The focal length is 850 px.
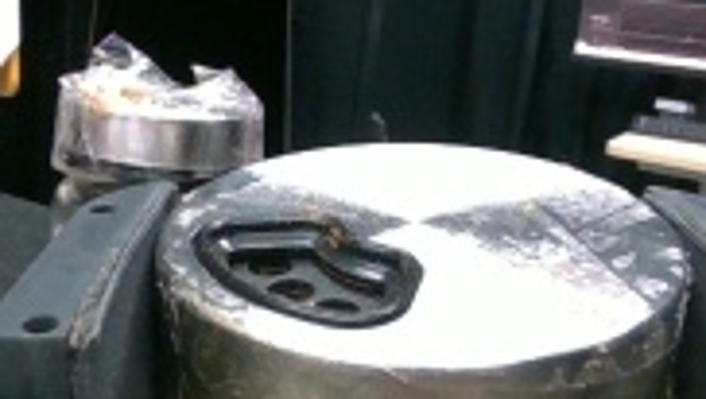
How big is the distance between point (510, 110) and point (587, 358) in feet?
7.05

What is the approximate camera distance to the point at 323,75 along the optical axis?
1631 millimetres

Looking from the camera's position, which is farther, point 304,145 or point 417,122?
point 417,122

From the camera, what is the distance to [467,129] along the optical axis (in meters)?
2.22

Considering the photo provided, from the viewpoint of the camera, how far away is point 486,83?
7.156ft

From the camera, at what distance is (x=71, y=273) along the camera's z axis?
74mm

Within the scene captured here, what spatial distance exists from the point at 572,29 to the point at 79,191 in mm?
1994

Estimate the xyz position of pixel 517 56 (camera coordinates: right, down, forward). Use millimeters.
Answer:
(415, -363, 2137)

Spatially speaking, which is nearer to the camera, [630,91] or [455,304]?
[455,304]

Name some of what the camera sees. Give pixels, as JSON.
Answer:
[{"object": "jar", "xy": [444, 245]}]

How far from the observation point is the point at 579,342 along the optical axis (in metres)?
0.06

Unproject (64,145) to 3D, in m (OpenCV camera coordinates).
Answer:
(-0.076, -0.014, 0.218)

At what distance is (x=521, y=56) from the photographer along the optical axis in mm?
2130

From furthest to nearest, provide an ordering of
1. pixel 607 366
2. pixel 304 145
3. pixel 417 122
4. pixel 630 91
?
pixel 630 91, pixel 417 122, pixel 304 145, pixel 607 366

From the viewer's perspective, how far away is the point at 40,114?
1557mm

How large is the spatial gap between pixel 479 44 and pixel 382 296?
7.102 ft

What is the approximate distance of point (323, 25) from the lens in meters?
1.61

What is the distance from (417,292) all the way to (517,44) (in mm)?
2142
